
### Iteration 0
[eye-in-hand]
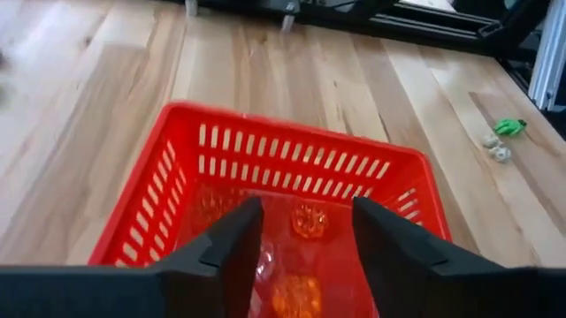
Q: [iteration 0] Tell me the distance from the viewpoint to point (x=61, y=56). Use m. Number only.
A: 0.237

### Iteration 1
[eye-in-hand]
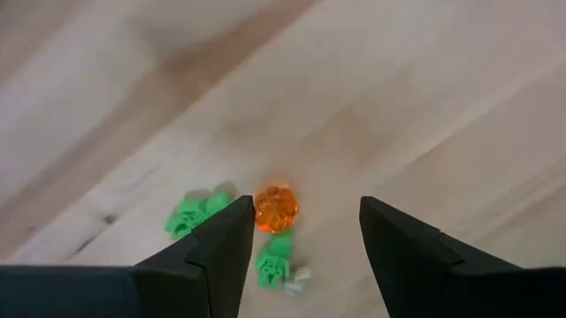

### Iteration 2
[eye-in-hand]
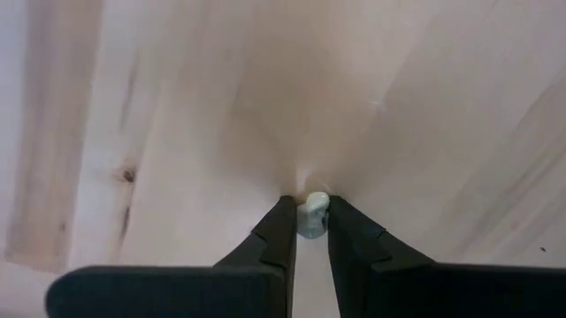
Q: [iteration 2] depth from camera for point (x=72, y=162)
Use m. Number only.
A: 0.101
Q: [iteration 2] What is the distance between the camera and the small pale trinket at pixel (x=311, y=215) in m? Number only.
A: 0.106

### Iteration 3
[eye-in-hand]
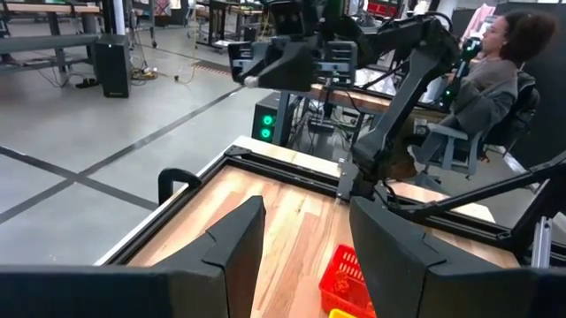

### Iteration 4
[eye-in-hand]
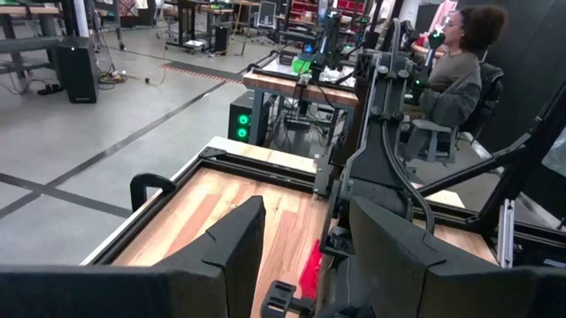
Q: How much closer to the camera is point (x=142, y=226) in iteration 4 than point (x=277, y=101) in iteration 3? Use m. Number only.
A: 1.884
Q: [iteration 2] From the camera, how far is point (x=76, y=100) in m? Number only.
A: 0.091
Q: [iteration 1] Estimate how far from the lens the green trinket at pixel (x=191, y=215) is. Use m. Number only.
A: 0.143
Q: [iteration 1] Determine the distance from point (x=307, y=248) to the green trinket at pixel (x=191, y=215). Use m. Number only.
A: 0.064
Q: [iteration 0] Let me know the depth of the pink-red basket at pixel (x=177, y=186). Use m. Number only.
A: 0.163
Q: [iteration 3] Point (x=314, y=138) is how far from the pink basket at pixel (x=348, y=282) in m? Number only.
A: 2.376
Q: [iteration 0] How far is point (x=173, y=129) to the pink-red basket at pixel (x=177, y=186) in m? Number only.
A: 0.033
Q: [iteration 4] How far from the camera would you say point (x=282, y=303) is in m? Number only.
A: 0.359
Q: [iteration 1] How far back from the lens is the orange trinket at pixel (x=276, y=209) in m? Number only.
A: 0.141
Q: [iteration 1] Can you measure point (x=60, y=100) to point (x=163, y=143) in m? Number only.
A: 0.047
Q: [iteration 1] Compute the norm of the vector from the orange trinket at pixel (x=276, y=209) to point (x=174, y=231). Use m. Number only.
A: 0.054
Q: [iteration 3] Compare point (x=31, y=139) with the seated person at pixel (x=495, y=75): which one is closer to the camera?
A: seated person at pixel (x=495, y=75)
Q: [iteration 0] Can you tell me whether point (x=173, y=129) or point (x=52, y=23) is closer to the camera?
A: point (x=173, y=129)
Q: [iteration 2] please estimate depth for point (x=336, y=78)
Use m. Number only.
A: 0.088
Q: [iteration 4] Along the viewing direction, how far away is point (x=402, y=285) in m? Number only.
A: 0.069
